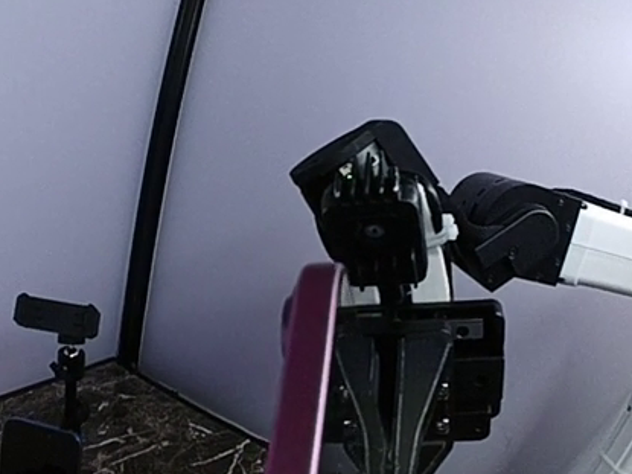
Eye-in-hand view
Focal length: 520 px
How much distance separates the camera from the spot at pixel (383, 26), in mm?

699 mm, roughly.

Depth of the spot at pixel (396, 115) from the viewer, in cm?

It's about 70.4 cm away.

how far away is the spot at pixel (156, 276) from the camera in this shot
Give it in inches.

Roughly 36.4 in.

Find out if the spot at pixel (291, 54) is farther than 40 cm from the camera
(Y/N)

Y

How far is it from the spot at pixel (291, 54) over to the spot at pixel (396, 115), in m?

Close to 0.196 m.

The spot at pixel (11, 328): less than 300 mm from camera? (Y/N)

N

